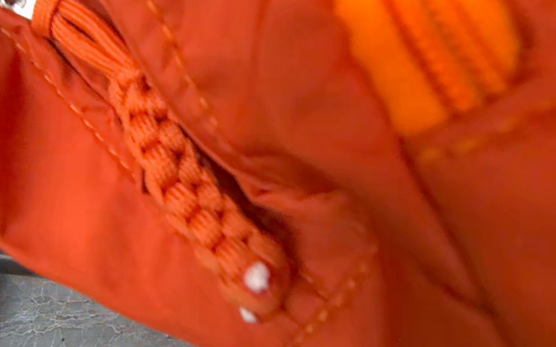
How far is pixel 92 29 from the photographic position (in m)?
0.085

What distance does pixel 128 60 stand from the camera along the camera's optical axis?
83 millimetres

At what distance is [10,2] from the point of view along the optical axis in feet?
0.292

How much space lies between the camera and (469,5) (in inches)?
2.35

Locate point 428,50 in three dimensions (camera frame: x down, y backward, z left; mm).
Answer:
(-16, -61, -19)

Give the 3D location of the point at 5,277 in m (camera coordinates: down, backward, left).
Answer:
(0.062, -0.221, 0.172)

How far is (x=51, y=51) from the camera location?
9.7cm

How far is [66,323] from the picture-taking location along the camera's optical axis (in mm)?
214

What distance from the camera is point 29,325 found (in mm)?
210

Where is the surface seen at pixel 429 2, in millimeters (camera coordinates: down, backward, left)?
(-21, -59, -19)

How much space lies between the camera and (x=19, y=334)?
206 mm

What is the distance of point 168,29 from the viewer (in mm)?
67
